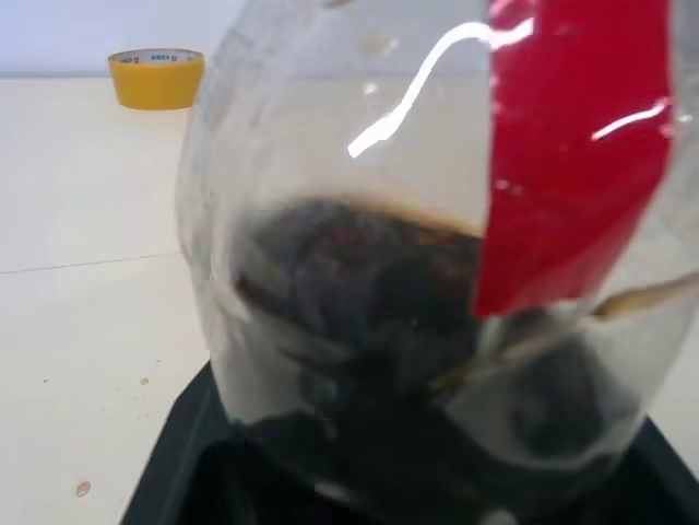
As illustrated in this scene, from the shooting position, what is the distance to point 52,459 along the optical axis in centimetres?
13.6

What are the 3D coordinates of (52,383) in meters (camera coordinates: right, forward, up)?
(-0.113, 0.161, -0.045)

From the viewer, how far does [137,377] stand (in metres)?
0.165

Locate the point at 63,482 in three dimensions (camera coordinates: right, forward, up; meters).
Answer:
(-0.088, 0.130, -0.067)

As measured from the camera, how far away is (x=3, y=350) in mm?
173

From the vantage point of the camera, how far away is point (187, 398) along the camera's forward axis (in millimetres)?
68

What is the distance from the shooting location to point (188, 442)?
6.3 centimetres

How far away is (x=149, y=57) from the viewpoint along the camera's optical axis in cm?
44.7

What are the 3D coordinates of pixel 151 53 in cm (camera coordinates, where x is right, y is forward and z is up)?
(-21.0, 45.0, 22.2)

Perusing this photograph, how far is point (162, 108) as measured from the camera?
42.8 cm

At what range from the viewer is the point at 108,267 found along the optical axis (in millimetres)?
221

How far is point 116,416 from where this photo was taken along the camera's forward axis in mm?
151
